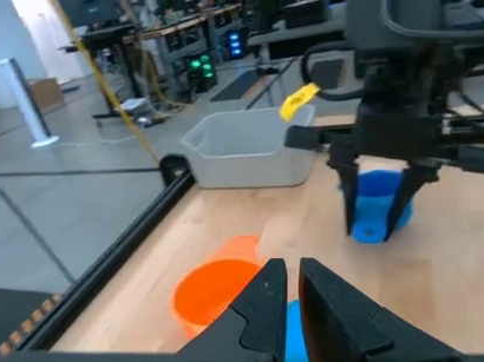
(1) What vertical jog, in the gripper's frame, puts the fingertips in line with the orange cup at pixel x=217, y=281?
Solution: 11.8 cm down
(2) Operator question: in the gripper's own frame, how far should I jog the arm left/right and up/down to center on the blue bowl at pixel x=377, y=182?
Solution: 11.3 cm right and 4.6 cm down
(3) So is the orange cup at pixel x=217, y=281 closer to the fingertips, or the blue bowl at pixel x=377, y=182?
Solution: orange cup
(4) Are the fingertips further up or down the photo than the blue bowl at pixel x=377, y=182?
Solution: down
